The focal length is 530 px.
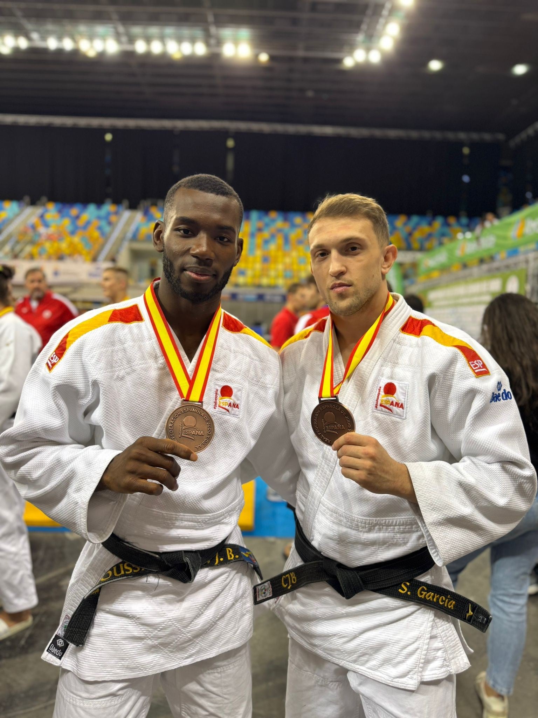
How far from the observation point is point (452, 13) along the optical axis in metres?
8.41

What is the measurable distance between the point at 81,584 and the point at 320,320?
892 mm

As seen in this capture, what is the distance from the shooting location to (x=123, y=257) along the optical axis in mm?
12477

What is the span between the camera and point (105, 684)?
1.14 m

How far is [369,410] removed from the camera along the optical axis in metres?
1.25

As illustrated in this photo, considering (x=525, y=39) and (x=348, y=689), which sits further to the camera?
(x=525, y=39)

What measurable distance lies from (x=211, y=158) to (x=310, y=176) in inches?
107

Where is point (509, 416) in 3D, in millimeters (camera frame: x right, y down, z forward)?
(535, 128, 1171)

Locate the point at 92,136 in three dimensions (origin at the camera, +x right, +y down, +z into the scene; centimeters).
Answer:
(-476, -599, 1418)

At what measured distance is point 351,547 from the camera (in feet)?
4.11

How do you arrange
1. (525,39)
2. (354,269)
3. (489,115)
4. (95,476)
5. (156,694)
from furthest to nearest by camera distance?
(489,115) → (525,39) → (156,694) → (354,269) → (95,476)

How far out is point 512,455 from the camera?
1131mm

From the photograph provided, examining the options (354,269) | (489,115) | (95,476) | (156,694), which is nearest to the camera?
(95,476)

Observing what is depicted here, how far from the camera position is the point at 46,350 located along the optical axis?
1196 millimetres

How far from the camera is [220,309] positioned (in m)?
1.38

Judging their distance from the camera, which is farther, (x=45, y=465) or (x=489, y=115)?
(x=489, y=115)

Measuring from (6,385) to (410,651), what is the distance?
1.94m

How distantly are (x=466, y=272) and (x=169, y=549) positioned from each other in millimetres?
6795

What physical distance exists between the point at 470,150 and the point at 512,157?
45.6 inches

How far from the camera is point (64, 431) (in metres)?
1.15

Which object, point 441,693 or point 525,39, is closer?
point 441,693

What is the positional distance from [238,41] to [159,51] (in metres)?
1.47

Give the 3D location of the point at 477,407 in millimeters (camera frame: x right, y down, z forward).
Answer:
(458, 107, 1155)
